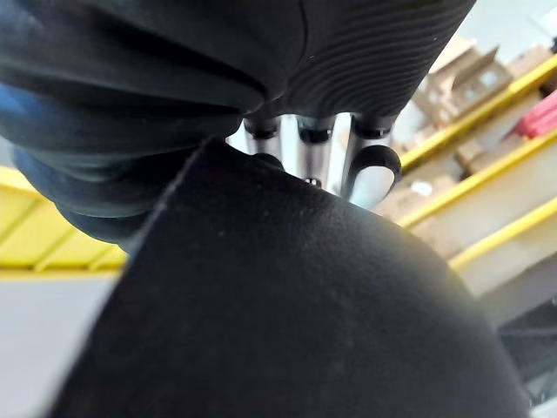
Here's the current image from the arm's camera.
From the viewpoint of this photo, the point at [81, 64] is 1.5 inches away.
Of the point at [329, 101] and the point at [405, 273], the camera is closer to the point at [405, 273].
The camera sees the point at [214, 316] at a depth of 1.6 inches.
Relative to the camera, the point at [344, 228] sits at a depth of 2.5 inches.
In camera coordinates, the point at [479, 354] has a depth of 2.2 inches.
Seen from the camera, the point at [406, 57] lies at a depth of 2.7 inches.
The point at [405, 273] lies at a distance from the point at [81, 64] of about 2.8 inches.
